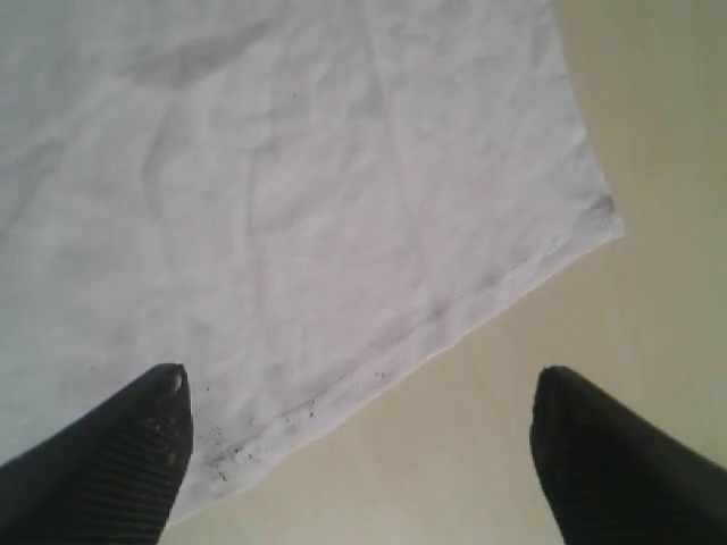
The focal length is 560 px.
### From where this photo was taken, how far away is point (75, 477)? Measure in cm. Reply in plain English.
Its depth is about 7.5 cm.

### If I'm looking through this camera, how far away is point (573, 334)? Measure in cm. Reply in plain English.
Roughly 35.5 cm.

### does point (632, 287) sit closer to the lens than point (180, 273) does
Write 1 for yes and 0 for no.
0

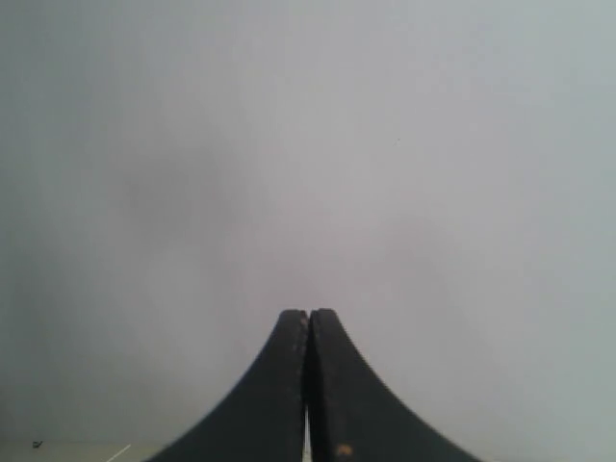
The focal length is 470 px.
### From where this photo was taken, how far away is point (43, 348)? Measure in cm. Reply in plain English.
Its depth is about 113.8 cm.

### If I'm looking through this camera, how far away is point (532, 393)? Measure in cm. Reply in plain English.
Roughly 71.7 cm.

### does point (309, 309) sit closer to the lens than point (472, 303) does
Write 1 for yes and 0 for no.
0

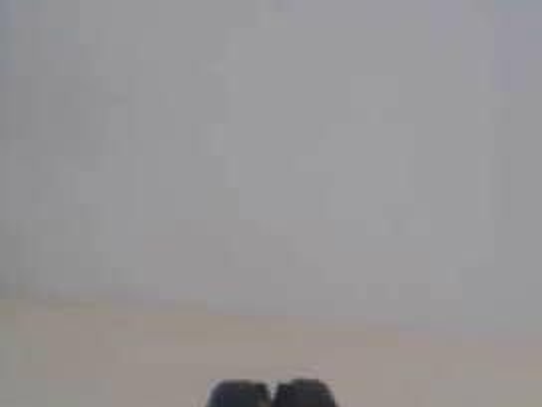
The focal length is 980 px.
### From where this photo was taken, how far away is point (182, 72)? Measure in cm. Reply in plain English.
Its depth is about 63.2 cm.

### If I'm looking through this camera, how far away is point (174, 332)? Measure in cm. Reply in plain English.
Roughly 66.9 cm.

